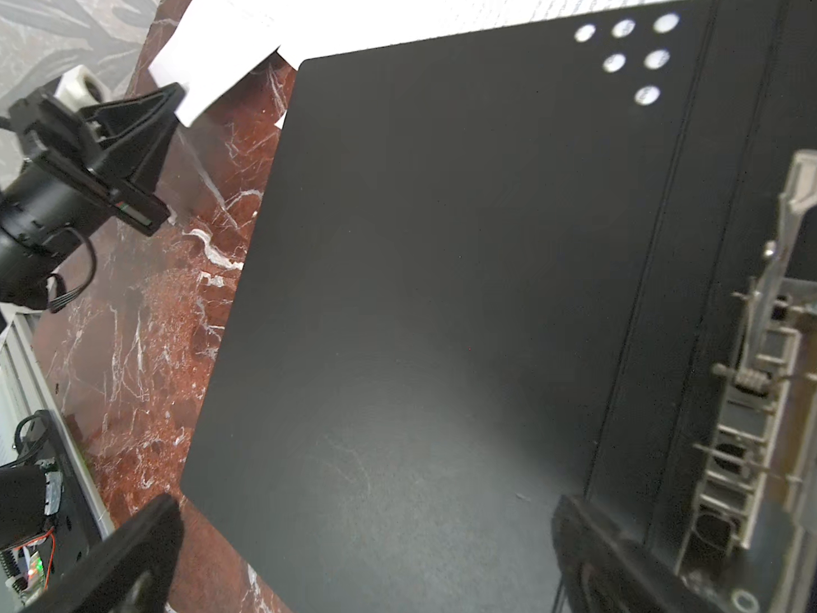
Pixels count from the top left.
(1) Horizontal alignment with the metal clip at (759, 374) requires moving which way, left or right?
Solution: For the metal clip at (759, 374), it's right.
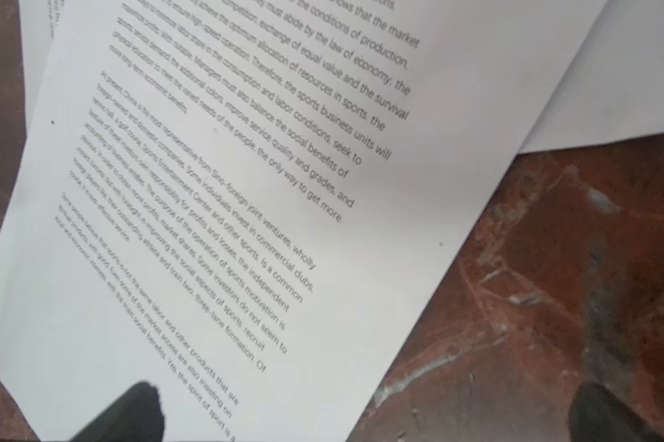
(2) Horizontal alignment with the tilted sheet at (262, 139) requires moving which way, left or right?
Solution: For the tilted sheet at (262, 139), it's left.
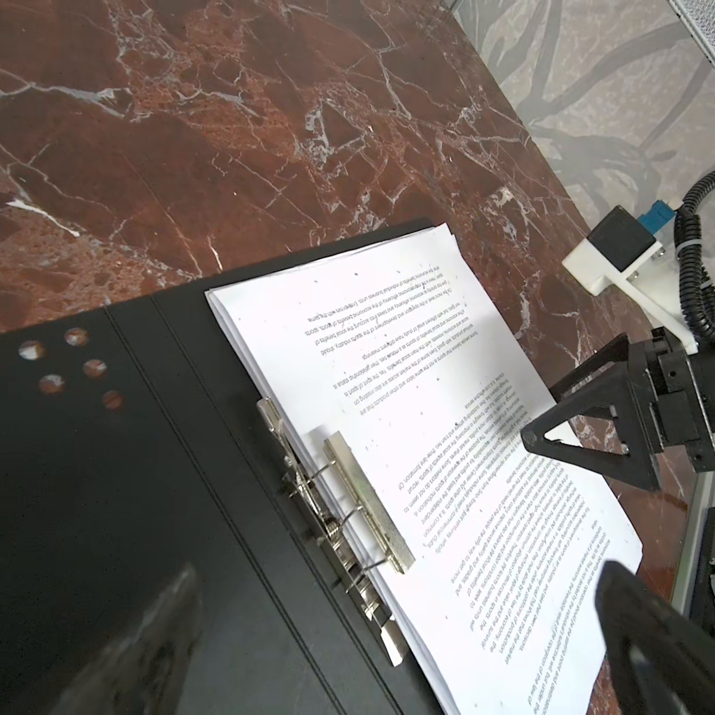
(3) Horizontal alignment with the metal clip at (364, 501) requires moving which way, left or right?
Solution: For the metal clip at (364, 501), it's left.
